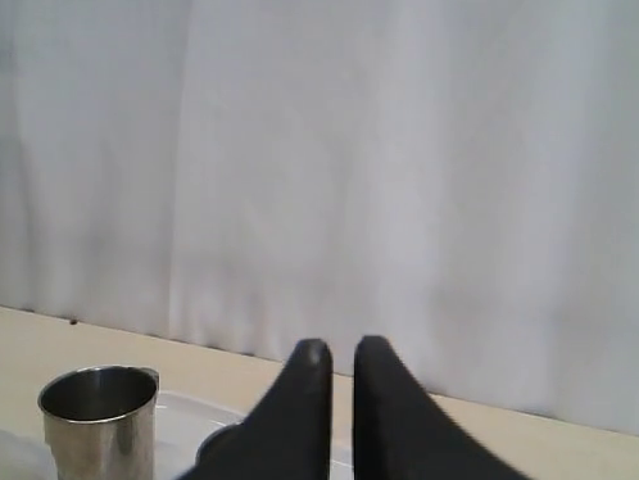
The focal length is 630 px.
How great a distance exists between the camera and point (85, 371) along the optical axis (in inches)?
20.11

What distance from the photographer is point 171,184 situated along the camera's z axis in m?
0.73

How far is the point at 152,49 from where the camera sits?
27.12 inches

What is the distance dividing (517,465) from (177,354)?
39.1 centimetres

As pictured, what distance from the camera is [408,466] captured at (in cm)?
7.2

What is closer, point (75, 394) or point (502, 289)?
point (75, 394)

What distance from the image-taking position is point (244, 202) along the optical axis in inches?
27.73

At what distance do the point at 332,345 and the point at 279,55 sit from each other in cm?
32.2

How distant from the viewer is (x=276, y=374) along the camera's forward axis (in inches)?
28.08

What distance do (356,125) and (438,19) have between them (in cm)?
12.5

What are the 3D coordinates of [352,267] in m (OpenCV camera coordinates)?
(0.036, 0.030, 0.685)

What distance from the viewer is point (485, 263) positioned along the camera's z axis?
0.64 metres

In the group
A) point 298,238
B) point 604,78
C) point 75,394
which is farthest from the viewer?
point 298,238

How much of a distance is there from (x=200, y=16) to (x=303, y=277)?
29.8 centimetres

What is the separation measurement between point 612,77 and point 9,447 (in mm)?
543

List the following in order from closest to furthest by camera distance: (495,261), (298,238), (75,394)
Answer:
(75,394), (495,261), (298,238)

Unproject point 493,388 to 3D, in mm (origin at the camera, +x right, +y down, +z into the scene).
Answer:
(186, 159, 678)

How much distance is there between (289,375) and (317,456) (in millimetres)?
24

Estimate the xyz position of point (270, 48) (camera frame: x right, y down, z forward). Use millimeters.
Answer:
(-50, -196, 647)

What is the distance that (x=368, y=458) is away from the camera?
94 millimetres

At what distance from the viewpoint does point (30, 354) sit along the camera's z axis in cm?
71.9

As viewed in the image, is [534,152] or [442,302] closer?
[534,152]
